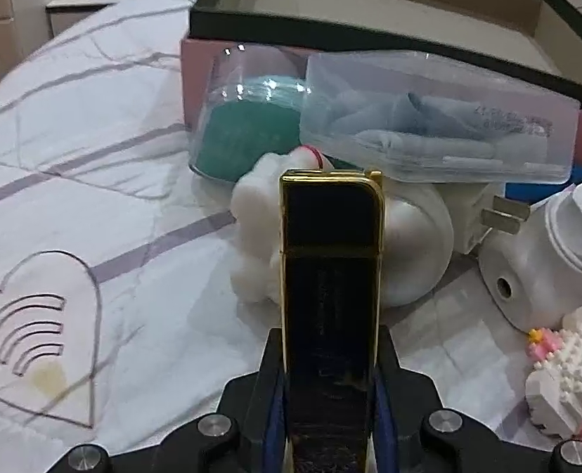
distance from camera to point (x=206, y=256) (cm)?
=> 15.4
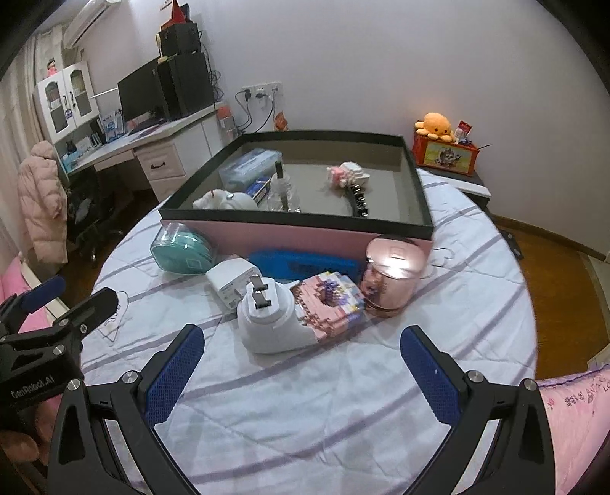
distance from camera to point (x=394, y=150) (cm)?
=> 32.4
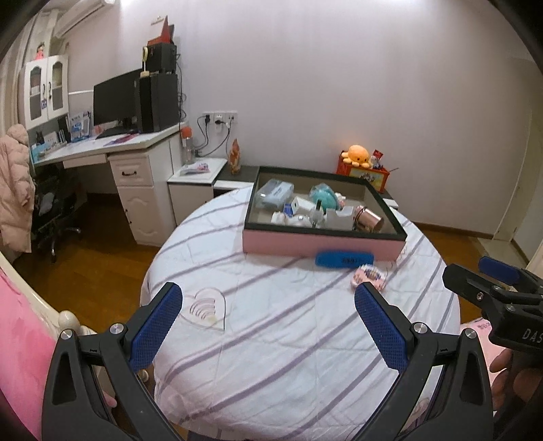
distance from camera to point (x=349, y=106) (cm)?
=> 117.3
